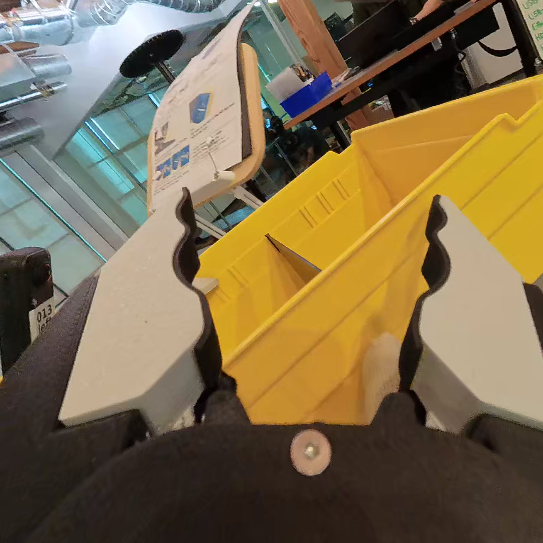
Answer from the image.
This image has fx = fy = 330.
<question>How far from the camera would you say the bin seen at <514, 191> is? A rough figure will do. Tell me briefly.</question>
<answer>Somewhere near 15 centimetres.</answer>
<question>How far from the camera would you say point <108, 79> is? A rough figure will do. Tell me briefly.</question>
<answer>Somewhere near 351 centimetres.</answer>
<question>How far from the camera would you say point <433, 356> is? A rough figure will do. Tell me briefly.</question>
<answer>Somewhere near 7 centimetres.</answer>
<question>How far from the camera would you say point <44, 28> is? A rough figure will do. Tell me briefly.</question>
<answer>Somewhere near 277 centimetres.</answer>
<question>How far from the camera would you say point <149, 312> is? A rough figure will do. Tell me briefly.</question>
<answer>Somewhere near 8 centimetres.</answer>
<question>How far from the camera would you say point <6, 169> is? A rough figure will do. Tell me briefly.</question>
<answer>Somewhere near 500 centimetres.</answer>
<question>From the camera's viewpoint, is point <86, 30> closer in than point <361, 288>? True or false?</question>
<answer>False</answer>
